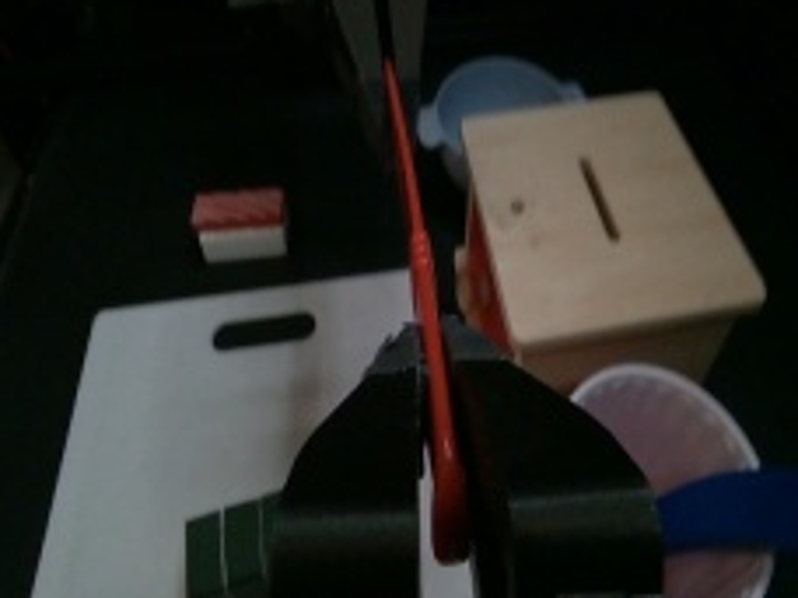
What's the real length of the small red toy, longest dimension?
6.9 cm
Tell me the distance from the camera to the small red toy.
42.1 cm
